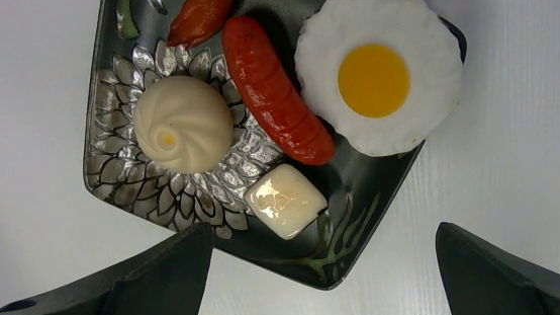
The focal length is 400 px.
will need to grip the red sausage seen at (268, 92), how wide is it
In cm, please.
Approx. 2.7 cm.

Estimate the camera's range to the red sausage seen at (268, 92). In cm, please.
Approx. 21.3 cm.

distance from camera to the fried egg seen at (378, 64), in cm?
Approx. 20.6 cm.

What does the fried egg seen at (378, 64) measure across, in cm?
Approx. 8.7 cm.

